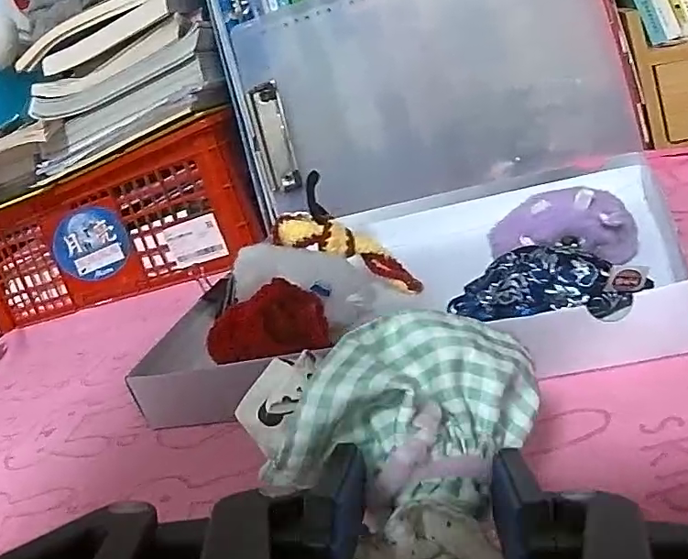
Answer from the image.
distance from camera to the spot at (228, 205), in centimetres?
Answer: 63.1 centimetres
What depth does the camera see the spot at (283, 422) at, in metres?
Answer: 0.148 metres
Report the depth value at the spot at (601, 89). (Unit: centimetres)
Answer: 52.2 centimetres
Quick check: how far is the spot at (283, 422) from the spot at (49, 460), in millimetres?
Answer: 308 millimetres
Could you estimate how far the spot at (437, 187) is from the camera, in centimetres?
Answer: 58.4 centimetres
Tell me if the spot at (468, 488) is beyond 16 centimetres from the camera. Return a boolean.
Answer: False
